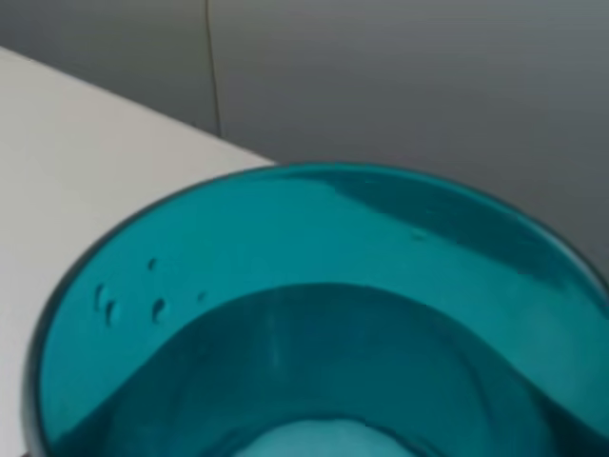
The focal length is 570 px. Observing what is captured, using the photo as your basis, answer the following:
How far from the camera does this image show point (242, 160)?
0.339 meters

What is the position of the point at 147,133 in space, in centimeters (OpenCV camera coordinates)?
(-9.8, -6.3, 36.6)

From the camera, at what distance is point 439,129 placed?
0.426 metres

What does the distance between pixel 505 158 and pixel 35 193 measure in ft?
1.002

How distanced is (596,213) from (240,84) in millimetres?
304

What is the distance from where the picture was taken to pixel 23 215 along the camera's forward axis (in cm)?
30.1

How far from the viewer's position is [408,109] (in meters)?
0.431

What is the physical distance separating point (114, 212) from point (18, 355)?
0.094 meters

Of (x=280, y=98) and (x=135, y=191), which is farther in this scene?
(x=280, y=98)

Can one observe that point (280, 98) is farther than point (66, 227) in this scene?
Yes

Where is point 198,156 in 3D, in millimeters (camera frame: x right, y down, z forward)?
(-62, -46, 344)

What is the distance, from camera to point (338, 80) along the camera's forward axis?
451 mm

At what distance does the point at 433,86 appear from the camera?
41.0 cm

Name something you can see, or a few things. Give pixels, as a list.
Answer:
- cup (314,315)

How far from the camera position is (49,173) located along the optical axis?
1.086 feet

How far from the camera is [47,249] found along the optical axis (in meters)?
0.279

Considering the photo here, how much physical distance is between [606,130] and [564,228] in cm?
7.9
